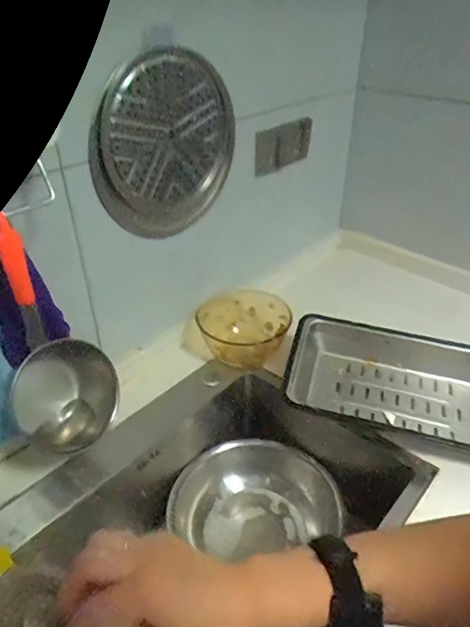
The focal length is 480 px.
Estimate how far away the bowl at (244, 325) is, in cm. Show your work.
Edges: (194, 318), (292, 318)
Actual size ≈ 18.6 cm
Apparent size = 292 - 194 = 98 px
Depth = focal length · actual size / apparent size = 480 · 18.6 / 98 = 91.1 cm
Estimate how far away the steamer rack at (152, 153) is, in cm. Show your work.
Edges: (161, 46), (161, 238)
Actual size ≈ 29.0 cm
Apparent size = 238 - 46 = 192 px
Depth = focal length · actual size / apparent size = 480 · 29.0 / 192 = 72.5 cm
